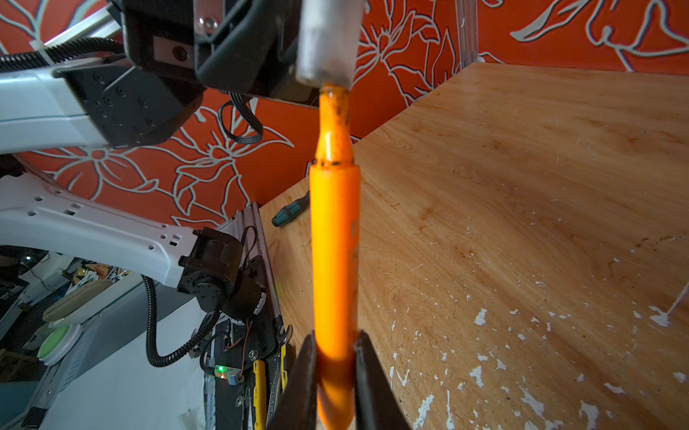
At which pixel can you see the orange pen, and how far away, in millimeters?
[334,242], 66 millimeters

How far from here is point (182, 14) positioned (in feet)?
0.35

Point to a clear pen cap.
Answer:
(325, 40)

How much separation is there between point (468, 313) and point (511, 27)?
65.5 cm

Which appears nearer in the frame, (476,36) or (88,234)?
(88,234)

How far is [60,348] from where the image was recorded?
565 millimetres

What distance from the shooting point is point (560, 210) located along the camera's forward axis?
313 millimetres

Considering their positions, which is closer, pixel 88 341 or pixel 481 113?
pixel 481 113

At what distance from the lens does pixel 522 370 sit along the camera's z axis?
23.0 centimetres

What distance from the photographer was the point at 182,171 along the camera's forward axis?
1.896 ft

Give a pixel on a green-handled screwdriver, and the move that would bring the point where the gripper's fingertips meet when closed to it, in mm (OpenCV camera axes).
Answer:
[291, 214], offset (-98, -36, 433)

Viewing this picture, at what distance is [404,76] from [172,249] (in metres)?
0.67

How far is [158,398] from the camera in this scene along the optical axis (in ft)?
1.25

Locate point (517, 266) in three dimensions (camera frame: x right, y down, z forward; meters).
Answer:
(0.218, 0.067, 0.290)

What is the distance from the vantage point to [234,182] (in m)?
0.63

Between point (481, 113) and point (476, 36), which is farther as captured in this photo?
point (476, 36)

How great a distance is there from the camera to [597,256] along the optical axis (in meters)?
0.26

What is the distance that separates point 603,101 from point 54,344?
3.975 feet

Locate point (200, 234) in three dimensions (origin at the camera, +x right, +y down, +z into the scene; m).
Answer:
(-0.194, 0.036, 0.346)

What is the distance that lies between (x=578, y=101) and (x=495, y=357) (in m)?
0.45
